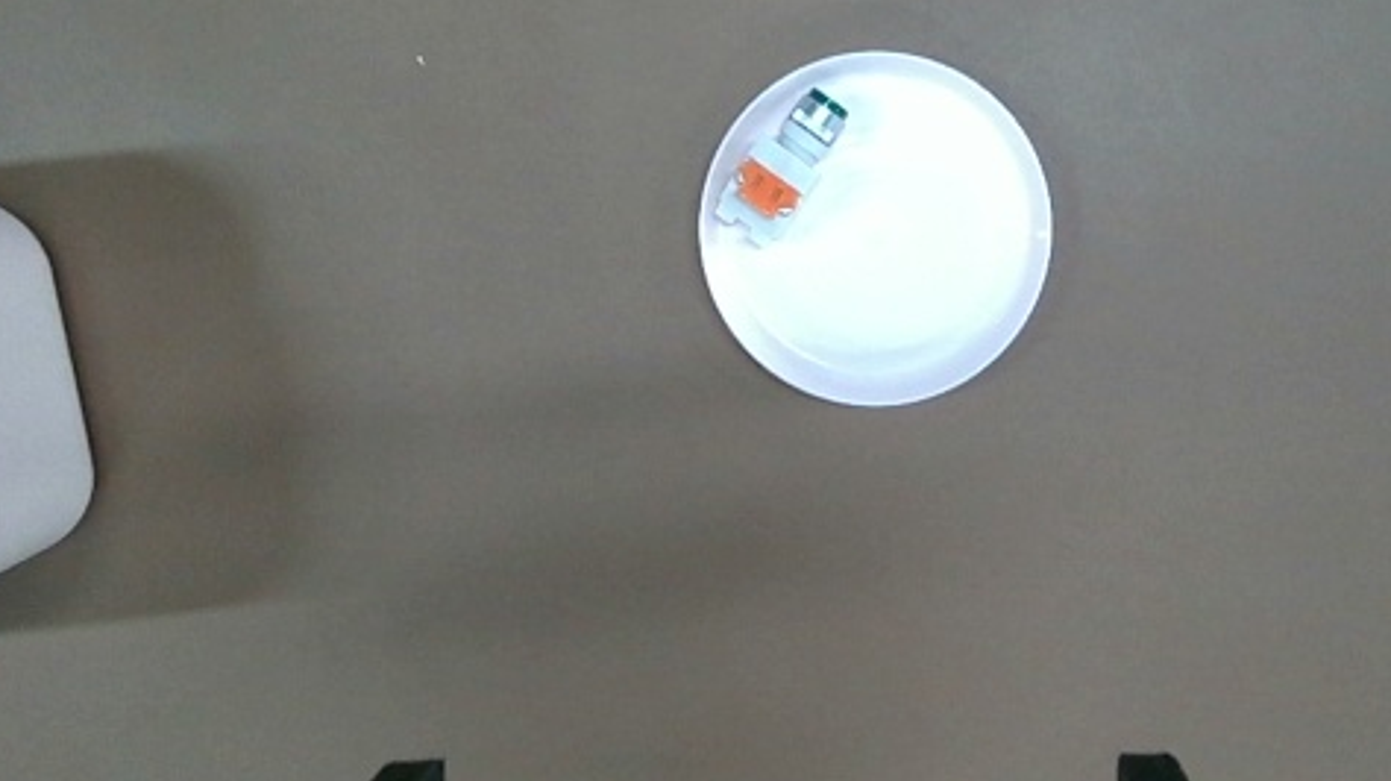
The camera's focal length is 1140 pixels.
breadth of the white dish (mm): 186
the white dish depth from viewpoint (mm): 607
